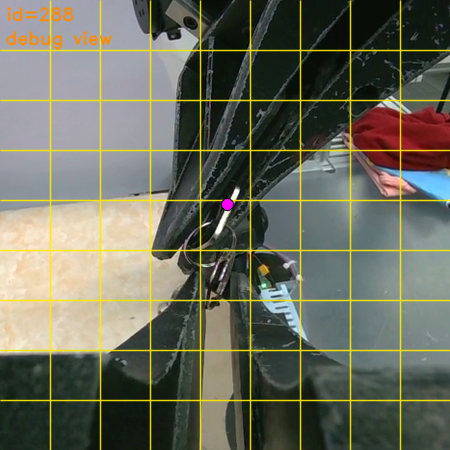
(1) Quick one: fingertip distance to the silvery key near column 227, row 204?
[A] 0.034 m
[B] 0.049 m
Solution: A
